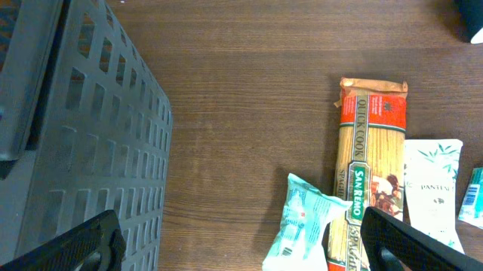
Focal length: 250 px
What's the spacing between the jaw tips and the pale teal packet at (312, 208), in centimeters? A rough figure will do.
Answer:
24 centimeters
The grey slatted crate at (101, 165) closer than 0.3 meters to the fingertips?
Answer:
yep
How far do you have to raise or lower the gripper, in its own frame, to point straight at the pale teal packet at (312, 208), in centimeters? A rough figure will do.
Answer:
15 centimeters down
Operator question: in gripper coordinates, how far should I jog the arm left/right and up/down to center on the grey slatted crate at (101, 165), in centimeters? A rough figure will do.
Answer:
10 centimeters left, 3 centimeters down
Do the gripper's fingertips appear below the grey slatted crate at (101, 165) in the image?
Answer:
yep
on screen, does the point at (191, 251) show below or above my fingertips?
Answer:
below
